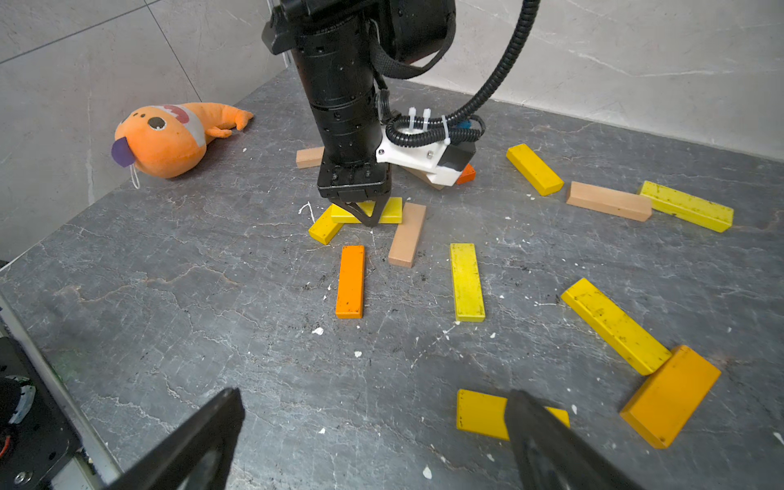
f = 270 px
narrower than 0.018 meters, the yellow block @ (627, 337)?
no
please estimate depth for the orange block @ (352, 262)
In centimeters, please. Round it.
34
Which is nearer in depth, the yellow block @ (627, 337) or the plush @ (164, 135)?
yellow block
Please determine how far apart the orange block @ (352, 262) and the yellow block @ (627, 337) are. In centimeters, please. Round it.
29
